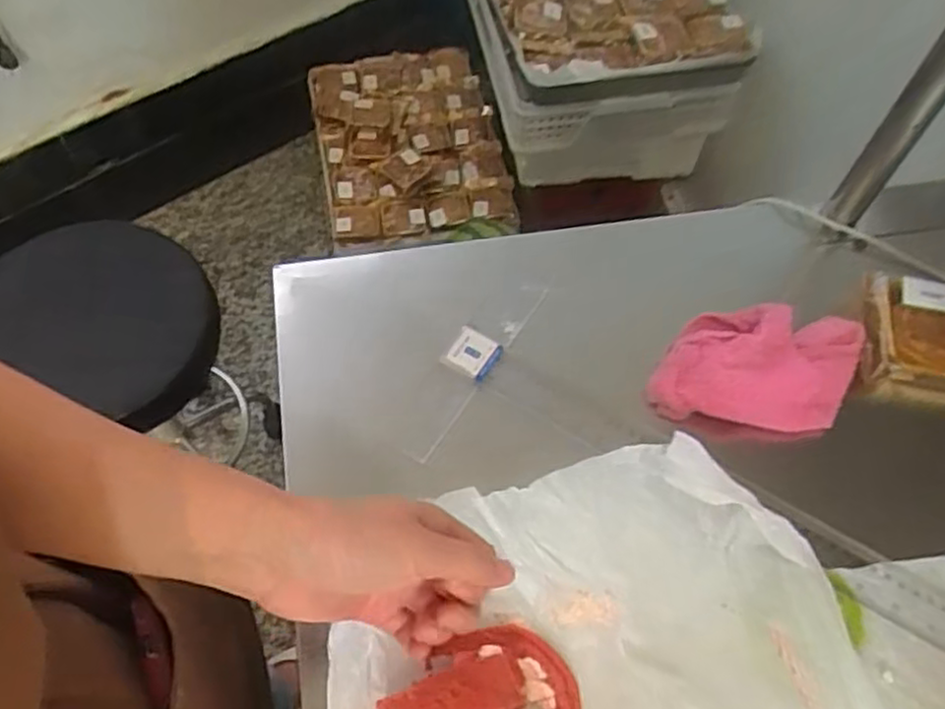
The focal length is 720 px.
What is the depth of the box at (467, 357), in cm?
58.1
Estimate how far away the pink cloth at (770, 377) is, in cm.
57.0
